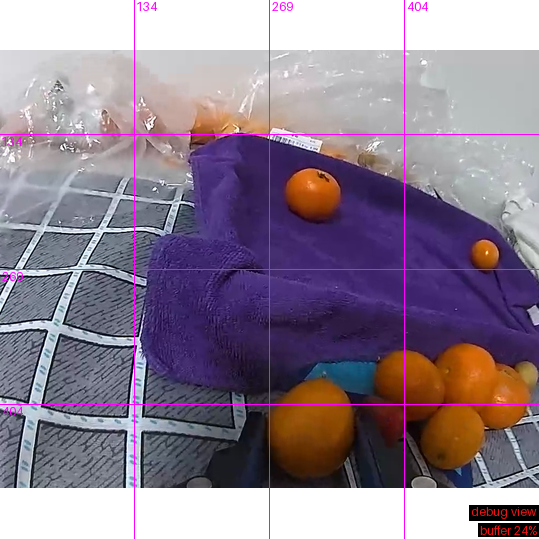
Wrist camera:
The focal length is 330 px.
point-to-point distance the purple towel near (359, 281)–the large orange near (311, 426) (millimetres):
130
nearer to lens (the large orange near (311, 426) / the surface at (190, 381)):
large orange near (311, 426)
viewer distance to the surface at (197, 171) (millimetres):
221
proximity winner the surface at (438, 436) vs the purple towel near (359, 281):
surface at (438, 436)
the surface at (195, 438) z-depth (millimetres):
108
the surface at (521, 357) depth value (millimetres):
180
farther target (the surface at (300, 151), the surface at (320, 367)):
surface at (300, 151)
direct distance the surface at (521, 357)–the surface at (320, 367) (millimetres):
157
